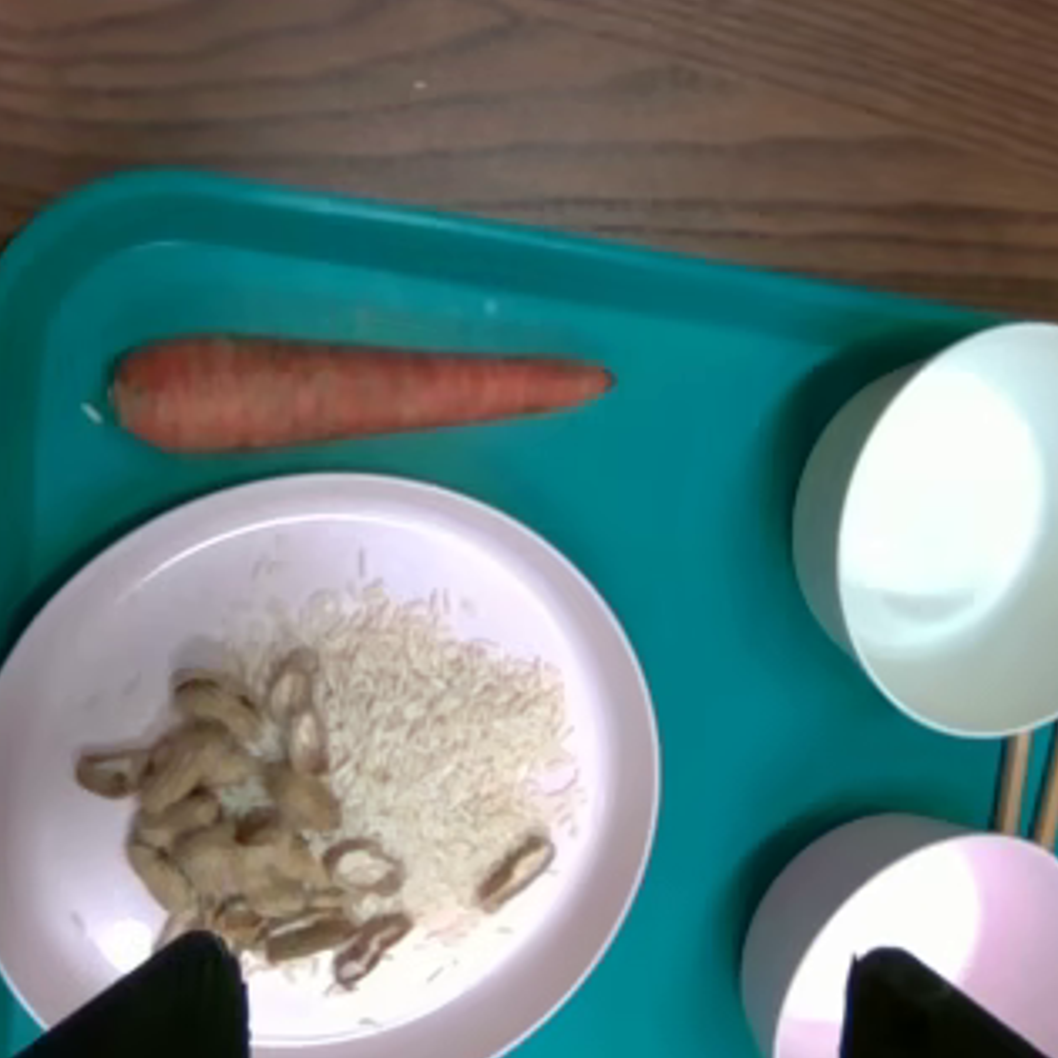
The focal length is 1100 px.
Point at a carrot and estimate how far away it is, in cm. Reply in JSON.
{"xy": [213, 394], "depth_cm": 25.7}
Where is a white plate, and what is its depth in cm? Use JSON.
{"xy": [300, 535], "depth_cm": 28.9}
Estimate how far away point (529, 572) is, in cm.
30.5
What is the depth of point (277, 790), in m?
0.287
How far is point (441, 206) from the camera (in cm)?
29.1
